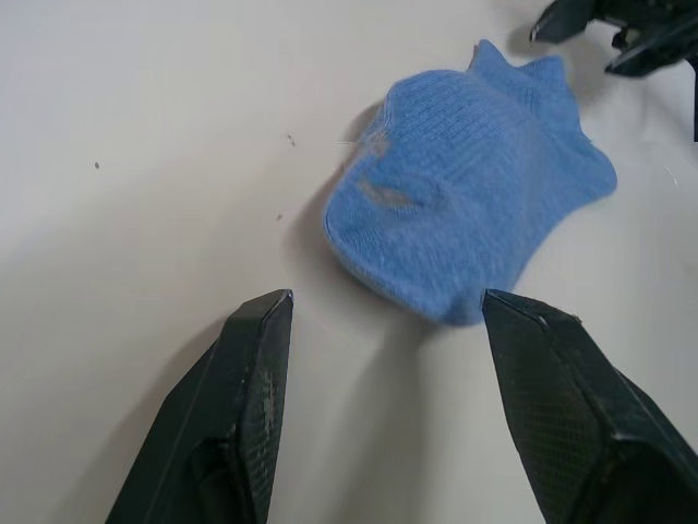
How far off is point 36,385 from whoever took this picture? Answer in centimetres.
7.6
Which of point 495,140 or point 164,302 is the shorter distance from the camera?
point 164,302
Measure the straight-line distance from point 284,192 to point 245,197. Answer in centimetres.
1.2
